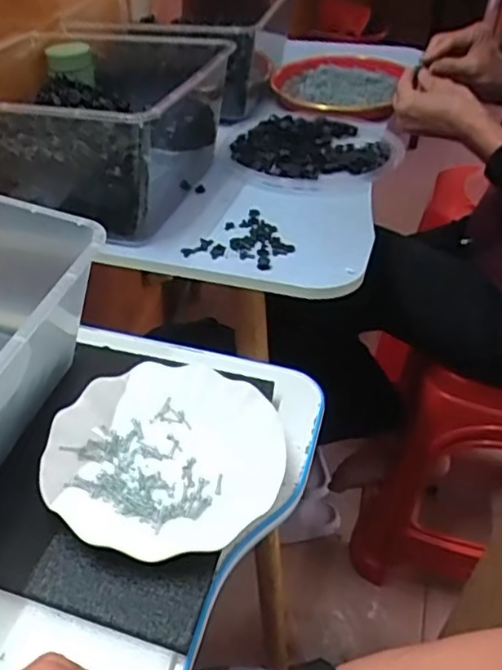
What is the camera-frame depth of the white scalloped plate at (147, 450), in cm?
50.8
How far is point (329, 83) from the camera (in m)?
1.014
